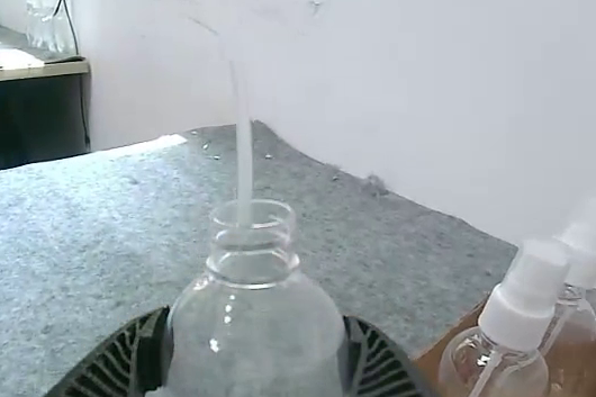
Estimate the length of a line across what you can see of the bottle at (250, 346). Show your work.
Real size ≈ 4.2 cm
Edge pixels: (165, 346), (345, 346)
Size in pixels = 345 - 165 = 180 px
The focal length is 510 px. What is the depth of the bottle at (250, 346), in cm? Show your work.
Depth = focal length × real size / size in pixels = 510 × 4.2 / 180 = 11.9 cm
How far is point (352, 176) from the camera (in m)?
0.603
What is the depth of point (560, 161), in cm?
42.9
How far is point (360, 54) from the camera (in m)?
0.558
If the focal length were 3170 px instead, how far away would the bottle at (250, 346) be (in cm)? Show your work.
Depth = focal length × real size / size in pixels = 3170 × 4.2 / 180 = 74.0 cm
